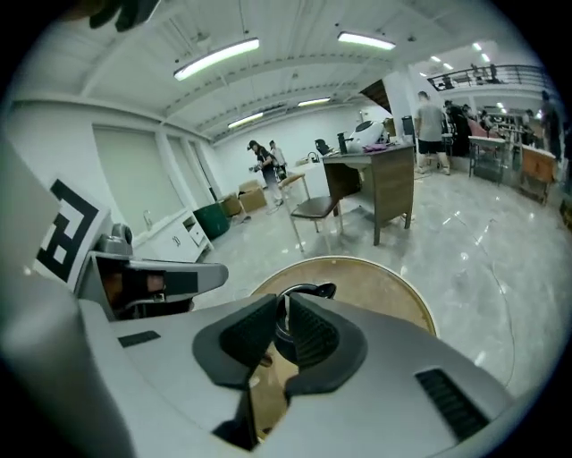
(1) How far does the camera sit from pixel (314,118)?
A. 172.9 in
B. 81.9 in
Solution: A. 172.9 in
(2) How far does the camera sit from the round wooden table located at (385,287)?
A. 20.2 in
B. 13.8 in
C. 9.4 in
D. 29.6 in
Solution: B. 13.8 in
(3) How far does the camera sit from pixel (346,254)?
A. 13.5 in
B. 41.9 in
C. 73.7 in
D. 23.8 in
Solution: B. 41.9 in
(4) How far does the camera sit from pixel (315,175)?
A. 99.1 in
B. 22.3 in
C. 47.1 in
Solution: A. 99.1 in
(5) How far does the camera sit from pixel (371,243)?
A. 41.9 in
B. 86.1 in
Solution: A. 41.9 in
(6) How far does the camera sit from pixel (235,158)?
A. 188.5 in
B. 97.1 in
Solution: A. 188.5 in
